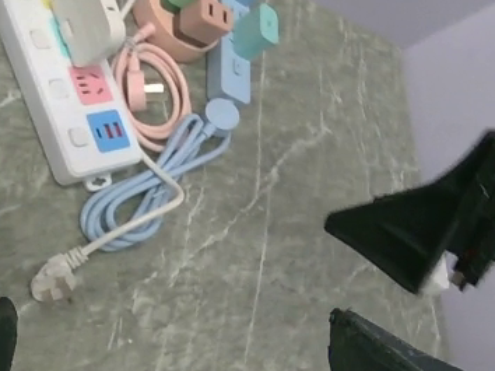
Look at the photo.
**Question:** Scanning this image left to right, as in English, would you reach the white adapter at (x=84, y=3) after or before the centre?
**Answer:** before

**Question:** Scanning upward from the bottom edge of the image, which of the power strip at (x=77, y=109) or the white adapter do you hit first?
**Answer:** the power strip

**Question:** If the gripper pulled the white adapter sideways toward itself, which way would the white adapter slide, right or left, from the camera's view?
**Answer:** right

